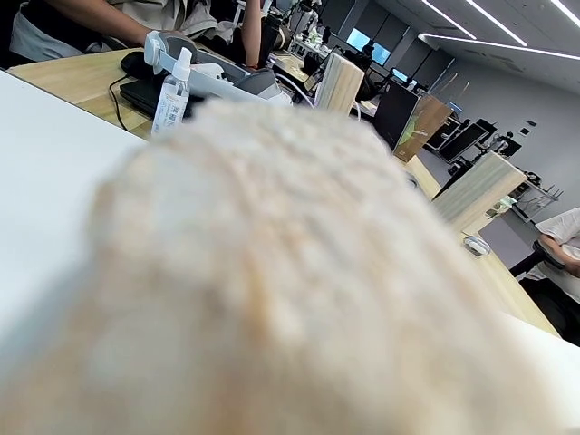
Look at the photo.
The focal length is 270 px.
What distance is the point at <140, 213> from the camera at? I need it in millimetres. 84 millimetres.
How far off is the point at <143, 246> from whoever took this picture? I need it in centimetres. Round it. 7 centimetres.
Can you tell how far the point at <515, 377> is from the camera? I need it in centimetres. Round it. 6 centimetres.
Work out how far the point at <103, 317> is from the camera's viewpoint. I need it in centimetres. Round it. 6 centimetres.
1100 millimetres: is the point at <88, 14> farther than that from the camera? No.
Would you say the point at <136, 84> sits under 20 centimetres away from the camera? No.
